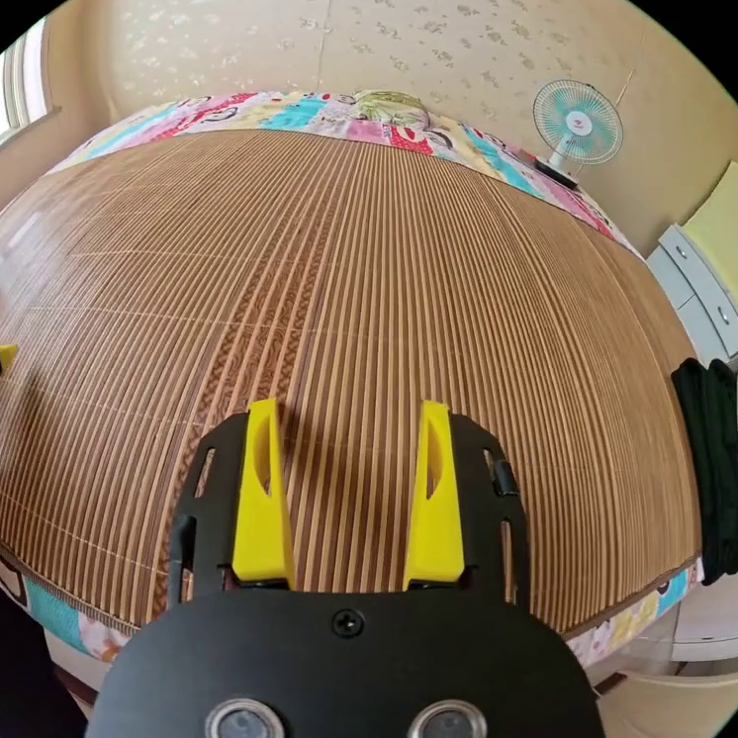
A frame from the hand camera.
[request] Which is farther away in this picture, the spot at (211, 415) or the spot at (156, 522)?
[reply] spot at (211, 415)
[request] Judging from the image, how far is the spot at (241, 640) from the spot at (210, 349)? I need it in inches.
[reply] 6.2
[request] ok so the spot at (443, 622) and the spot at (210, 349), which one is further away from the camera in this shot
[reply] spot at (210, 349)
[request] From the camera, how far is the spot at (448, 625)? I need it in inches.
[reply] 1.5
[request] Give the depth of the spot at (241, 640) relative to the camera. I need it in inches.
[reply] 1.2
